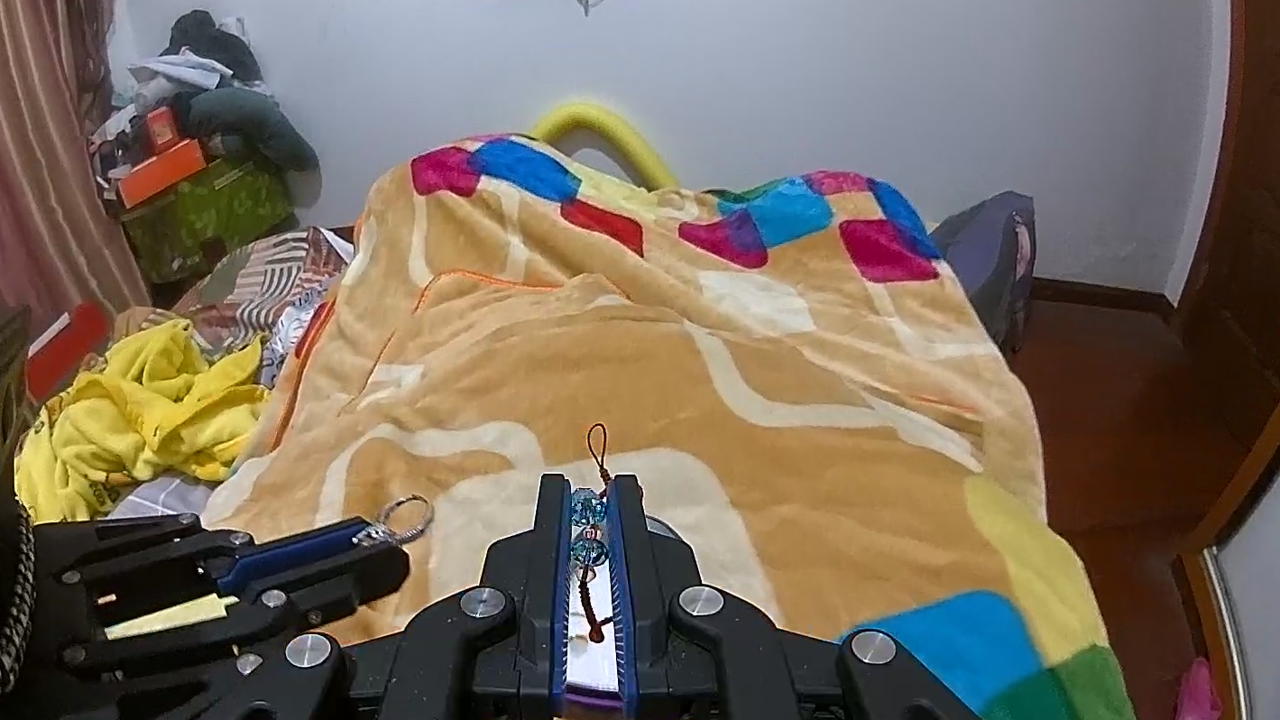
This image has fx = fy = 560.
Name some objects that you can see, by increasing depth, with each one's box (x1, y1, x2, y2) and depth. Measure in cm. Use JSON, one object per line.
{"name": "dark backpack", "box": [931, 191, 1036, 353], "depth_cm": 105.1}
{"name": "orange box", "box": [118, 139, 207, 208], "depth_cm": 121.7}
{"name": "yellow foam tube", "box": [530, 102, 679, 190], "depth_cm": 139.0}

